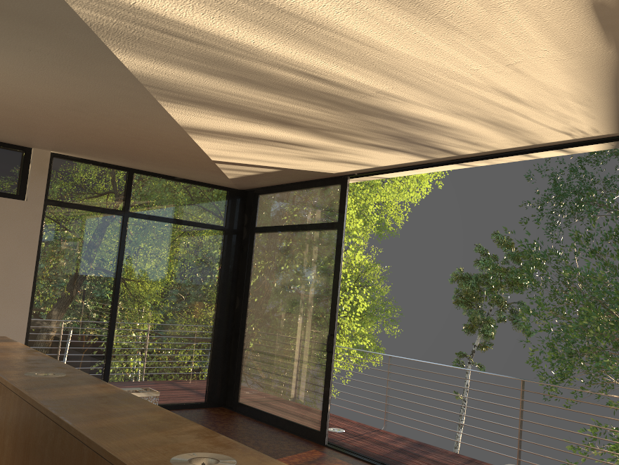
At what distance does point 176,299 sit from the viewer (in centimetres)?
685

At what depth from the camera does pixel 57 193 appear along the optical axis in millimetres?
6163

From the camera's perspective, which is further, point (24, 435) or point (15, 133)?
point (15, 133)

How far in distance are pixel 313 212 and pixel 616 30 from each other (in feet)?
15.1

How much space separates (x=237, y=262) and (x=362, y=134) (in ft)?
13.4

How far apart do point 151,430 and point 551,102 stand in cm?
211

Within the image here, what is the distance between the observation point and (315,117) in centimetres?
294

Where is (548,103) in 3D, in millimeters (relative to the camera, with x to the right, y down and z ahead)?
(1069, -576, 2707)

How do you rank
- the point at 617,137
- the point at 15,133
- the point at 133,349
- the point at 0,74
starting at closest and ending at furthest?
the point at 0,74
the point at 617,137
the point at 15,133
the point at 133,349

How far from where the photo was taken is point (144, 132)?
3.56m

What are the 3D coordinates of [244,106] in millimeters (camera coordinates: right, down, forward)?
(-271, -532, 2653)

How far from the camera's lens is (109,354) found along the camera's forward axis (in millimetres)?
6403

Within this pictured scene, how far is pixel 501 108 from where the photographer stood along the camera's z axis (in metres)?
2.80

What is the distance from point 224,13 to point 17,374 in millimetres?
1571

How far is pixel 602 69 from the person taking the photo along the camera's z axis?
2132 millimetres

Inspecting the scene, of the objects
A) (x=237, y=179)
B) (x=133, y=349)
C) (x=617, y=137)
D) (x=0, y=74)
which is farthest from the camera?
(x=133, y=349)

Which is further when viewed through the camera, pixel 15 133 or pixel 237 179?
pixel 237 179

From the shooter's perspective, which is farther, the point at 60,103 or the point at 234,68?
the point at 60,103

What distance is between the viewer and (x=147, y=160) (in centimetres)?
530

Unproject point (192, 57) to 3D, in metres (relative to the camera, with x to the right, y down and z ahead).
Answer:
(-0.35, -0.53, 1.92)

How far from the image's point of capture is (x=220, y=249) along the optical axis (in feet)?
23.5

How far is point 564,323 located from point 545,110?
25.3 feet

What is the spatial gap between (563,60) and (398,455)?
4252 millimetres
